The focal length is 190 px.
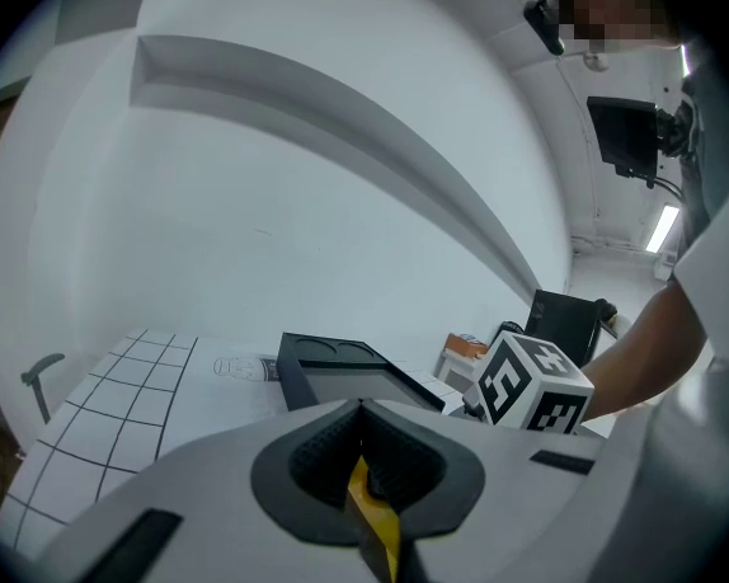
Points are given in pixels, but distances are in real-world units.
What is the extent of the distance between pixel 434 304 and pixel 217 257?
88.8 cm

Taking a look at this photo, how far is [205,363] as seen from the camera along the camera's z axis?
30.5 cm

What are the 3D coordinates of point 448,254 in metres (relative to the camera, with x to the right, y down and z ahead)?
(0.412, -0.184, 0.894)

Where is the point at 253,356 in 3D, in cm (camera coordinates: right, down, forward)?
(-26.2, 15.0, 39.6)

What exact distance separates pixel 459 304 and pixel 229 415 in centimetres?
109.3

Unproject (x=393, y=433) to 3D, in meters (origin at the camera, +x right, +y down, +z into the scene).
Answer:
(0.012, 0.059, 0.067)

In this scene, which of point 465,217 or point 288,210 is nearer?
point 288,210

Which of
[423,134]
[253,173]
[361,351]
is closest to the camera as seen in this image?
[361,351]

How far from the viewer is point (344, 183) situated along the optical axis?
58.2cm

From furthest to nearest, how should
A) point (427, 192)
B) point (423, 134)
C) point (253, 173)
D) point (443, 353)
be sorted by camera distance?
1. point (443, 353)
2. point (427, 192)
3. point (423, 134)
4. point (253, 173)

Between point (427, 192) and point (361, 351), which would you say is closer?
point (361, 351)

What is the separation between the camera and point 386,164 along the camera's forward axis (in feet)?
2.11

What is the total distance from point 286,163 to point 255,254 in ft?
0.93

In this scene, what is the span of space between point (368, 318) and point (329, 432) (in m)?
0.66

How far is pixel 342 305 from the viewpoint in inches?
25.80

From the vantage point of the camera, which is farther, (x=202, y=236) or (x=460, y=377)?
(x=460, y=377)

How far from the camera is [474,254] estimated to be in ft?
3.32

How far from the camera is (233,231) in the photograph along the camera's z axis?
1.474ft

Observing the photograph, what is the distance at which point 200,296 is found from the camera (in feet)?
1.40

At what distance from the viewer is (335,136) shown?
0.53 m

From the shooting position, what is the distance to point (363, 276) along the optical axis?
2.227ft

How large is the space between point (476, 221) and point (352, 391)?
3.423 ft

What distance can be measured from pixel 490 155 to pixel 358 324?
3.321 ft
